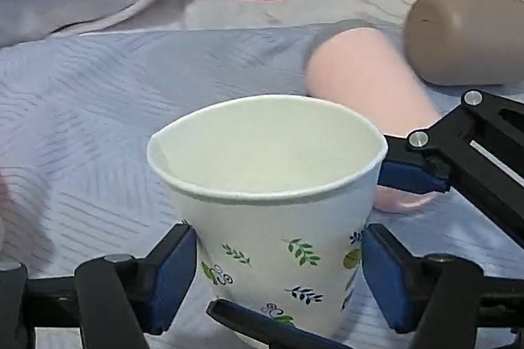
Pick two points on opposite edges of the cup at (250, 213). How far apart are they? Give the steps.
Real span ≈ 6.9 cm
Edges: (230, 299), (280, 95)
Span in pixels = √((280 - 230)² + (299 - 95)²) = 210 px
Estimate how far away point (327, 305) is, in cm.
15.0
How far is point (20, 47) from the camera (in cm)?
29.5
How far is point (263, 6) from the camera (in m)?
0.45
